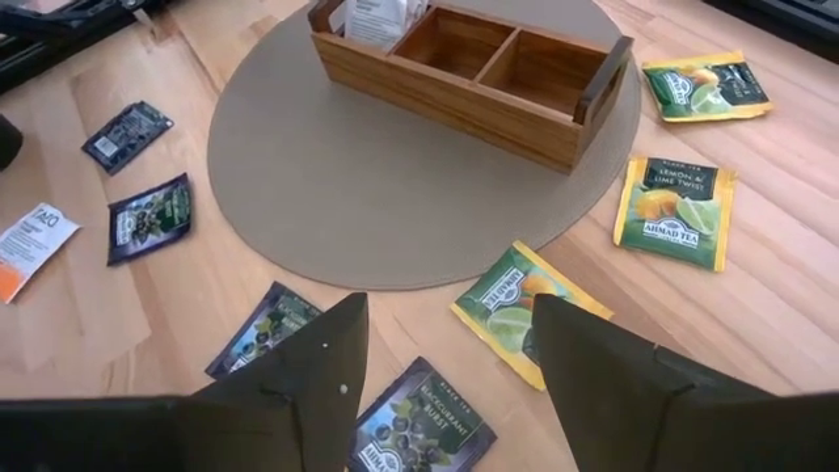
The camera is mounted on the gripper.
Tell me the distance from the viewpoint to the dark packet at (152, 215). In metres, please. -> around 0.358 metres
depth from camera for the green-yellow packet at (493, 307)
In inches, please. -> around 10.7 inches
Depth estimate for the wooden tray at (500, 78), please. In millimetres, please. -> around 328 millimetres
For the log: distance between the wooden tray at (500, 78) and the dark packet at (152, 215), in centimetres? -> around 30.8 centimetres
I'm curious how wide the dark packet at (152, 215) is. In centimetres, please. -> around 7.5 centimetres
